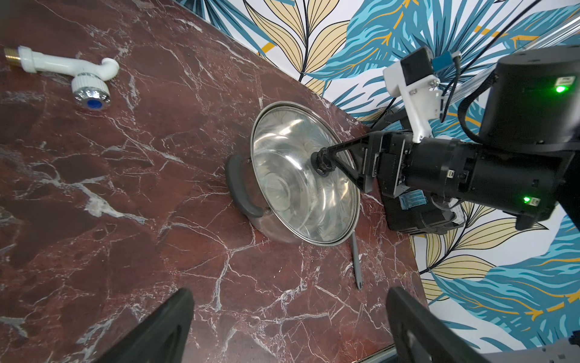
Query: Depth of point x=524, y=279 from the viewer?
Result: From the viewpoint of this photo, point x=524, y=279 is 569 millimeters away.
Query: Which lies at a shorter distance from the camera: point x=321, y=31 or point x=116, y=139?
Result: In the comparison between point x=321, y=31 and point x=116, y=139, the closer to the camera is point x=116, y=139.
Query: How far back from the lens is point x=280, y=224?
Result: The depth at point x=280, y=224 is 278 millimeters.
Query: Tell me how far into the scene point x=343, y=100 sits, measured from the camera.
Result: From the viewpoint of this photo, point x=343, y=100 is 797 millimeters away.
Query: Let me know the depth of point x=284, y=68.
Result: Measured from the camera, point x=284, y=68 is 661 millimeters away.
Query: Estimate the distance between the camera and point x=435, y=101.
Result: The distance from the camera to point x=435, y=101 comes out to 239 millimeters.
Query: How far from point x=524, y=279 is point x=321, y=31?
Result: The distance from point x=321, y=31 to point x=524, y=279 is 865 millimeters.
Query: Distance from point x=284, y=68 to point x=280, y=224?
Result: Straight-line distance, point x=280, y=224 to point x=284, y=68: 550 millimeters.
